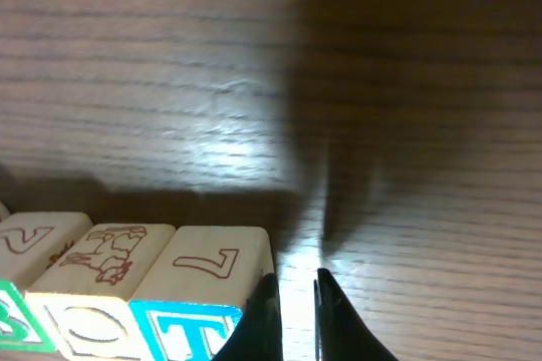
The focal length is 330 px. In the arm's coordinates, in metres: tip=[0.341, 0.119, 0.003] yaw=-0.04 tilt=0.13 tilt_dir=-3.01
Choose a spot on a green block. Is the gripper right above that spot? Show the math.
Green block: at (6, 329)
Spot straight below the gripper: (293, 266)
Error right in the image ≈ -0.081 m
Error up in the image ≈ -0.007 m
Image right, in the arm's axes = (cos(yaw), sin(yaw)) = (cos(-0.04), sin(-0.04)) = (0.999, -0.040)
Image up, in the arm's axes = (-sin(yaw), cos(yaw)) = (0.040, 0.999)
Move = error right × image right + error up × image up = -0.081 × (0.999, -0.040) + (-0.007) × (0.040, 0.999) = (-0.081, -0.004) m
New position = tip + move = (0.341, 0.119) + (-0.081, -0.004) = (0.260, 0.115) m
Distance to move = √((-0.081)² + (-0.004)²) = 0.081 m
Lined up (within 0.02 m)? 0.081 ≥ 0.02, so no
